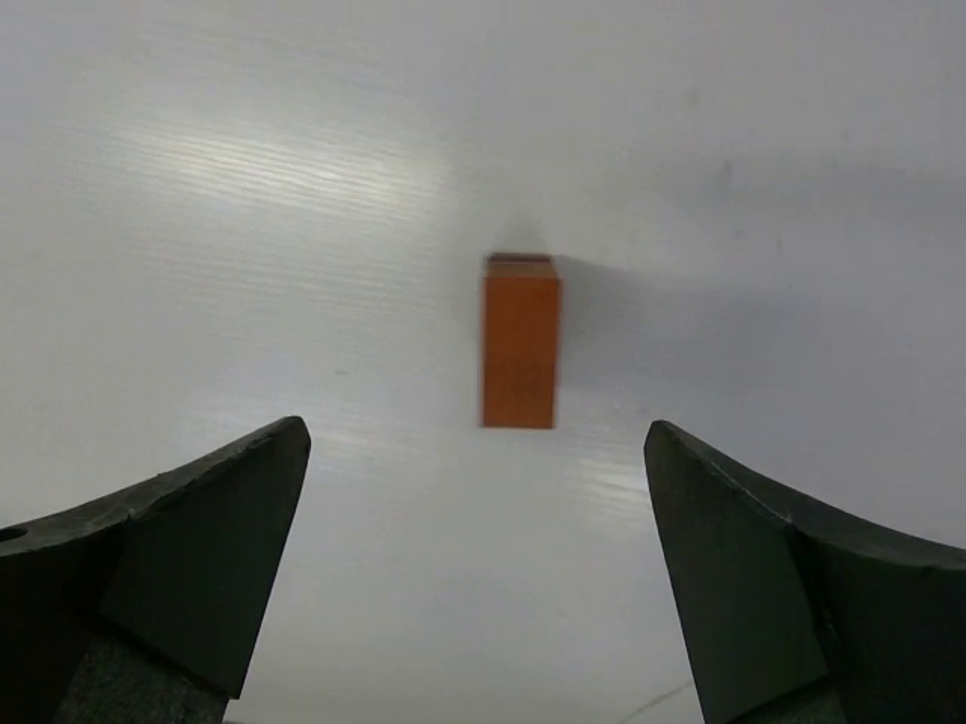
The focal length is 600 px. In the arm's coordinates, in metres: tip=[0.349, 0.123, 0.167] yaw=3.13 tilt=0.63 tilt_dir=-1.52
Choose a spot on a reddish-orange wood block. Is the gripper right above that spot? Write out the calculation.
Reddish-orange wood block: pixel (521, 282)
Going straight down, the gripper lands at: (492, 359)
Offset right in the image ≈ 0.011 m
Offset up in the image ≈ 0.028 m
Image right, in the arm's axes = (cos(yaw), sin(yaw)) = (cos(3.13), sin(3.13)) = (-1.000, 0.012)
Image up, in the arm's axes = (-sin(yaw), cos(yaw)) = (-0.012, -1.000)
Move = offset right × image right + offset up × image up = 0.011 × (-1.000, 0.012) + 0.028 × (-0.012, -1.000) = (-0.011, -0.028) m
Target = tip + move = (0.349, 0.123) + (-0.011, -0.028) = (0.338, 0.095) m
Length of the move = √((-0.011)² + (-0.028)²) = 0.030 m
Lined up (within 0.02 m)? 0.030 ≥ 0.02, so no
